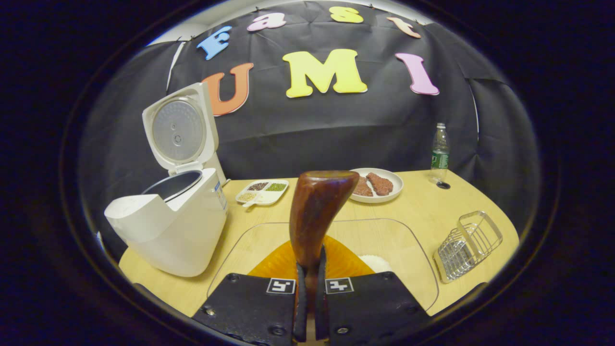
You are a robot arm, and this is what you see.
- How far back from the lens is the point at (207, 258)?
(A) 0.111 m (B) 0.066 m (C) 0.039 m (D) 0.188 m
- D
- Looking at this photo, what's the depth of the point at (207, 156)?
(A) 0.598 m (B) 0.301 m (C) 0.152 m
- B
- Which is closer: the point at (246, 234), the point at (380, 180)?
(A) the point at (380, 180) (B) the point at (246, 234)
- B
- the point at (390, 75) further than 0.28 m from cam
(A) No (B) Yes
- B
- How far is the point at (234, 124) from me, looking through this camera?
(A) 0.897 m (B) 1.322 m (C) 0.609 m
- C
- If I'm looking through this camera, how far away is the point at (280, 117)?
(A) 2.449 m (B) 0.300 m (C) 0.604 m (D) 1.217 m
- C
